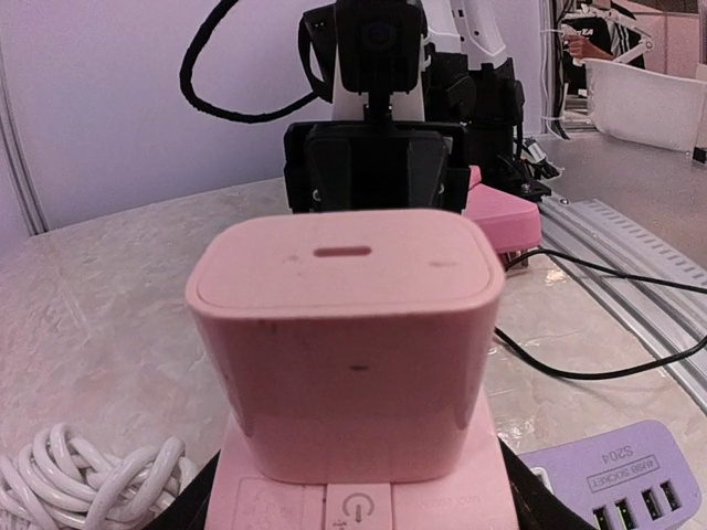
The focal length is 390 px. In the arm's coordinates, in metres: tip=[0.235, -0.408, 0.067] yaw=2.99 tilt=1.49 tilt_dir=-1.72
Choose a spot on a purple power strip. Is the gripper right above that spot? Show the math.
Purple power strip: pixel (624, 479)
Where the gripper would land: (359, 458)
Offset right in the image ≈ 0.093 m
Offset up in the image ≈ -0.006 m
Image right, in the arm's axes = (cos(yaw), sin(yaw)) = (cos(2.99), sin(2.99)) = (-0.989, 0.151)
Image up, in the arm's axes = (-sin(yaw), cos(yaw)) = (-0.151, -0.989)
Move = offset right × image right + offset up × image up = 0.093 × (-0.989, 0.151) + (-0.006) × (-0.151, -0.989) = (-0.091, 0.020) m
Target = tip + move = (0.235, -0.408) + (-0.091, 0.020) = (0.144, -0.388) m
Distance to move = √((-0.091)² + 0.020²) = 0.093 m
Lined up (within 0.02 m)? 0.093 ≥ 0.02, so no
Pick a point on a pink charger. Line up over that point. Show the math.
Pink charger: pixel (347, 322)
Where the gripper would land: (359, 458)
Offset right in the image ≈ 0.006 m (measured parallel to the ground, though from here the point appears left of the landing spot)
Offset up in the image ≈ -0.019 m (measured parallel to the ground, though from here the point appears above the landing spot)
Image right, in the arm's axes = (cos(yaw), sin(yaw)) = (cos(2.99), sin(2.99)) = (-0.989, 0.151)
Image up, in the arm's axes = (-sin(yaw), cos(yaw)) = (-0.151, -0.989)
Move = offset right × image right + offset up × image up = 0.006 × (-0.989, 0.151) + (-0.019) × (-0.151, -0.989) = (-0.003, 0.020) m
Target = tip + move = (0.235, -0.408) + (-0.003, 0.020) = (0.232, -0.388) m
Distance to move = √((-0.003)² + 0.020²) = 0.02022 m
Lined up before the move (within 0.02 m)? 0.02022 ≥ 0.02, so no
